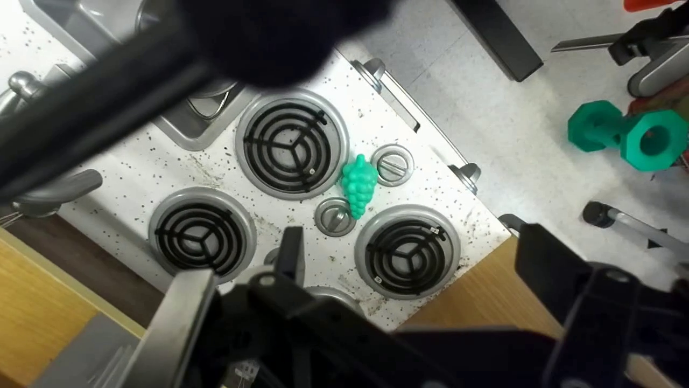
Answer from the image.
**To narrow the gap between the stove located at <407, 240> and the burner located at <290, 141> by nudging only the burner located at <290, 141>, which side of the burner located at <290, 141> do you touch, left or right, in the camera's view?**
left

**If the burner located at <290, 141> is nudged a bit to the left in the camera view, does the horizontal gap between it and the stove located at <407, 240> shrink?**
no

